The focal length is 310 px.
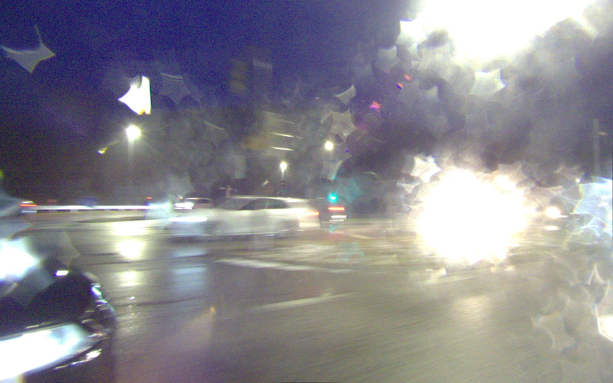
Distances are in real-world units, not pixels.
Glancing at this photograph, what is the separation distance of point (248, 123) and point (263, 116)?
58cm

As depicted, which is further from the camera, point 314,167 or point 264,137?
point 314,167

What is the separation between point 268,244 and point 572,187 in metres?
55.3

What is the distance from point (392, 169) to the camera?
22694mm

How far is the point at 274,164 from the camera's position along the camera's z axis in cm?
773

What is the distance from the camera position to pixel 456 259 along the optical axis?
23.2 ft

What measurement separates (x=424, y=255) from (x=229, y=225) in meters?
5.88

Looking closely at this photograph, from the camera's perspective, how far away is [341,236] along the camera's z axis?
9.98 meters

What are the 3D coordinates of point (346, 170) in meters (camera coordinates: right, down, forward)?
(4.94, -3.01, 41.57)

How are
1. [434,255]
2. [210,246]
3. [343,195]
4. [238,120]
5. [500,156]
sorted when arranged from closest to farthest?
[434,255]
[238,120]
[210,246]
[500,156]
[343,195]

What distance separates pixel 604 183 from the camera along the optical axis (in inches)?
1813

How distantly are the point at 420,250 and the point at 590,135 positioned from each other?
39.2 ft

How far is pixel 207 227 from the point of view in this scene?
9.68 metres

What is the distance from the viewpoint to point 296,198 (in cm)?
1120

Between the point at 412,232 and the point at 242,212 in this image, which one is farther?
the point at 412,232

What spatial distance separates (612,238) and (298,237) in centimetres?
1126

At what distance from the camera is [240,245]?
320 inches

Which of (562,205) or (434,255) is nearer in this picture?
(434,255)

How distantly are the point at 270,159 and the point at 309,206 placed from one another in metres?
4.01

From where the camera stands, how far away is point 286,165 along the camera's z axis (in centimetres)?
775

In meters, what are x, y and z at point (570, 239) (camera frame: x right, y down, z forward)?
(8.80, 1.47, 10.57)

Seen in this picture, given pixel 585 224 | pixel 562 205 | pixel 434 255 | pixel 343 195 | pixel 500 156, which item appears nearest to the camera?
pixel 434 255

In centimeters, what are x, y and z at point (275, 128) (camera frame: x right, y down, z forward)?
(-84, -157, 779)
